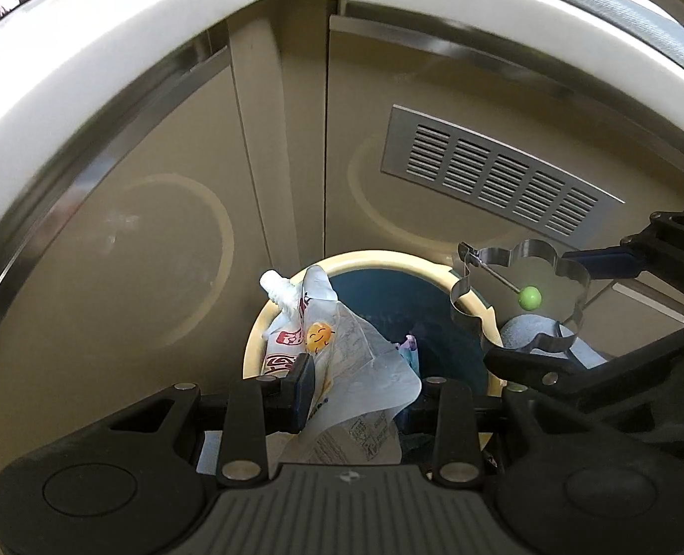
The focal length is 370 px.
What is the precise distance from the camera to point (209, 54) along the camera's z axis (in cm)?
20.6

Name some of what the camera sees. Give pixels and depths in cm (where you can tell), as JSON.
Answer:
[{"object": "crumpled white spouted pouch", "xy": [343, 338], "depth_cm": 14.6}, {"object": "curved white countertop", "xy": [114, 40], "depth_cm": 12.2}, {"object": "metal vent grille", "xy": [492, 179], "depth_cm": 31.3}, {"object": "round trash bin", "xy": [257, 329]}]

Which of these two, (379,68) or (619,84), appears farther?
(379,68)

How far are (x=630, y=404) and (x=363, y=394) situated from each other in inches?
3.65

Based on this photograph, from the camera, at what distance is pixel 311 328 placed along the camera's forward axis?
0.168m

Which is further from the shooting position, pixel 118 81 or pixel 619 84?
pixel 619 84

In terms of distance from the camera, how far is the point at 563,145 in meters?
0.250

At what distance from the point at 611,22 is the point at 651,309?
0.342 m

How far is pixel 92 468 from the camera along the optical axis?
0.166 feet

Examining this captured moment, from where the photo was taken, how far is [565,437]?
6.3 cm

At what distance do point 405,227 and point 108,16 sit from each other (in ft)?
1.201

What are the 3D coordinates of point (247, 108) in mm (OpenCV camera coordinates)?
(-81, -142, 282)

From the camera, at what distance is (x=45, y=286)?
149 millimetres

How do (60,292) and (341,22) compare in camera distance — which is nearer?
(60,292)

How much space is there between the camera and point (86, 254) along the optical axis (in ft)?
0.572

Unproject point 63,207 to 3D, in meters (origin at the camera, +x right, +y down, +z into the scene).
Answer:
(-0.141, -0.035, 0.146)

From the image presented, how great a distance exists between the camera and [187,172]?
0.243 m

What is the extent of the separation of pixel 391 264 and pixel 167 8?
14.18 inches
